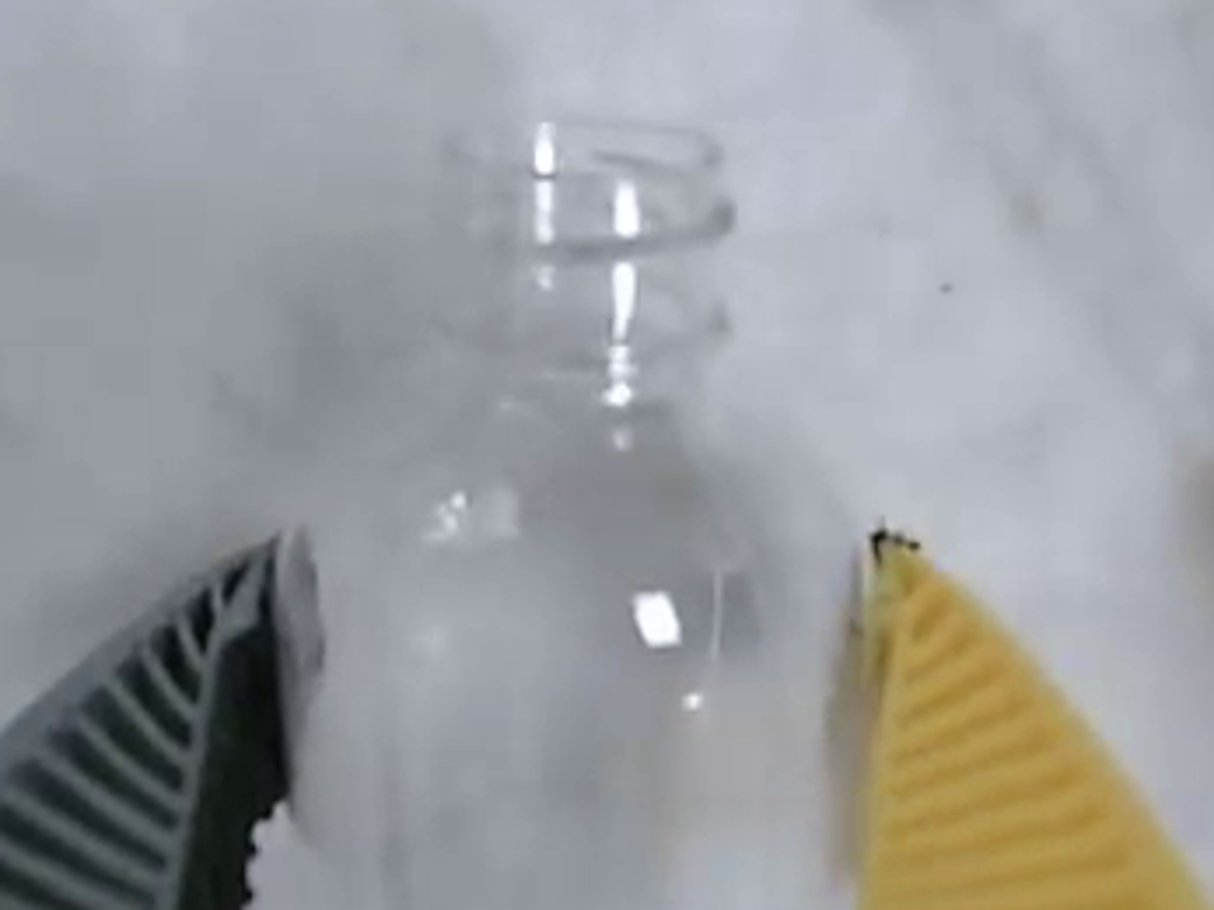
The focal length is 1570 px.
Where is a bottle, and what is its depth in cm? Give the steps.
Position in the image: (582, 575)
Endpoints: (323, 651), (834, 651)
Size in the image = 834 - 323 = 511 px
Real size ≈ 4.3 cm
Distance from the camera = focal length · real size / size in the image = 1570 · 4.3 / 511 = 13.2 cm
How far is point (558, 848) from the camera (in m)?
0.137
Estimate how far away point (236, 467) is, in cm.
13.4
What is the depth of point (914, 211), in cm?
12.6
